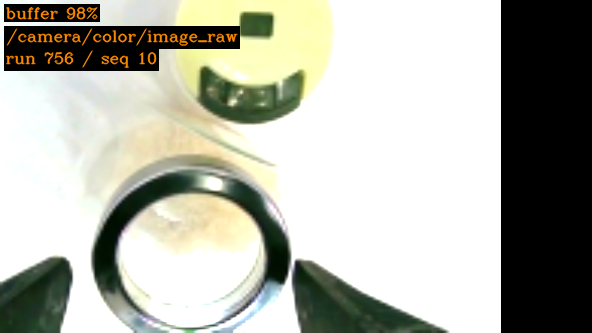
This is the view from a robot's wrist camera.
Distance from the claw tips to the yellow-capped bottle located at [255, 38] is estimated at 7.8 centimetres.
